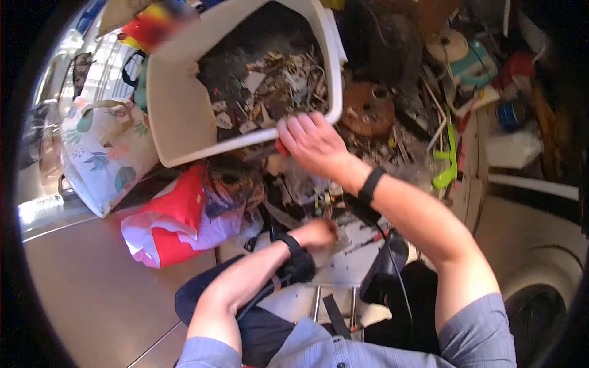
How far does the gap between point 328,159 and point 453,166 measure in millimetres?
465

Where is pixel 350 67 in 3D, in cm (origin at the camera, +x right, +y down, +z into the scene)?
(15.1, -42.4, 53.9)

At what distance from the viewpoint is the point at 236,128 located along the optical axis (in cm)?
63.7

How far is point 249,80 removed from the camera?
0.570 m

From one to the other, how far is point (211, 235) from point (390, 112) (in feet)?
2.056

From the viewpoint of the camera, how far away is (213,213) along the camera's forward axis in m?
0.497

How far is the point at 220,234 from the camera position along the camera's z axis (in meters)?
0.480

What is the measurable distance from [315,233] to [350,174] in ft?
0.622

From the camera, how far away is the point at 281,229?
24.68 inches

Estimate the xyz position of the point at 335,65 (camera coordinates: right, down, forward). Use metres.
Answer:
(0.053, -0.228, 0.288)

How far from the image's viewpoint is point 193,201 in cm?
40.9

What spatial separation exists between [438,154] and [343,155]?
38.9 centimetres

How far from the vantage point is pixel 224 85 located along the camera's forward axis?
59.8cm

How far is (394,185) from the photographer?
26.4 cm

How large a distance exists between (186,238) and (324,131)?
15.13 inches

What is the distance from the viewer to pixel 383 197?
0.271 metres

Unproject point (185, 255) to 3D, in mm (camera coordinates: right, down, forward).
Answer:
(-301, 162, 377)
